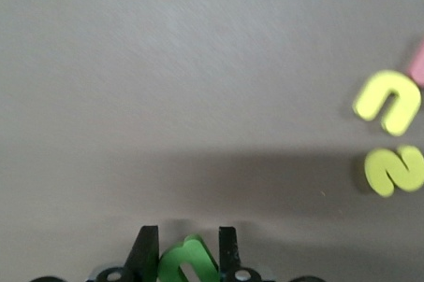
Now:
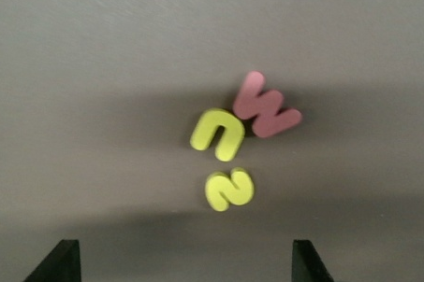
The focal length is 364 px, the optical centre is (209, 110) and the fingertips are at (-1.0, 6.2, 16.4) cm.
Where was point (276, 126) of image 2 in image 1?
out of view
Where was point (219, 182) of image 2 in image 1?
[384, 158]
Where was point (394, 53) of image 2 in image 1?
out of view
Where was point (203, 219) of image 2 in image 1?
[359, 205]
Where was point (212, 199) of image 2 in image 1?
[373, 179]
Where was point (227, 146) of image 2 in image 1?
[399, 116]
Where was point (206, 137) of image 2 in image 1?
[374, 104]
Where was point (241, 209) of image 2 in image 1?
[410, 195]
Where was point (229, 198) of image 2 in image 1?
[395, 179]
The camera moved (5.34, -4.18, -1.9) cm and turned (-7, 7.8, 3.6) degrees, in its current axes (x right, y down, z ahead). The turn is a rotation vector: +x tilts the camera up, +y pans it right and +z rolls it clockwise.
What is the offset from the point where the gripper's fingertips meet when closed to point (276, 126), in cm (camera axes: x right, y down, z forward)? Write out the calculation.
In image 1: out of view, so can't triangulate
Depth by eye ≈ 18.8 cm
Right of the camera = (x - centre x) · depth / focal length = (276 - 209) · 18.8 / 364 = 3.5 cm
Down from the camera = (y - centre y) · depth / focal length = (126 - 110) · 18.8 / 364 = 0.8 cm
Offset = (right, down, depth) - fingertips = (3.5, 0.8, 18.8) - (-1.0, 6.2, 16.4) = (4.5, -5.4, 2.4) cm
If I closed now, would that point be between the fingertips? no
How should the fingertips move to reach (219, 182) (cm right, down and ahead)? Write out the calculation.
In image 1: (384, 158)
Lens distortion: small
Corrected for the turn = (384, 158) rotated by (7, -7.8, -3.6) degrees = (327, 103)
Disparity in x = 327 - 219 = 108 px
Pixels from centre = 327 - 209 = 118 px
Depth = (focal length · move right - pixels from centre · move ahead) / disparity = (364 · 5.34 - 118 · (-1.9)) / 108 = (1943.76 - (-224.2)) / 108 = 2167.96 / 108 = 20.1 cm
Right of the camera = (x - centre x) · depth / focal length = (219 - 209) · 20.1 / 364 = 0.6 cm
Down from the camera = (y - centre y) · depth / focal length = (182 - 110) · 20.1 / 364 = 4.0 cm
Offset = (right, down, depth) - fingertips = (0.6, 4.0, 20.1) - (-1.0, 6.2, 16.4) = (1.6, -2.2, 3.7) cm
If I closed now, would that point be between the fingertips? no
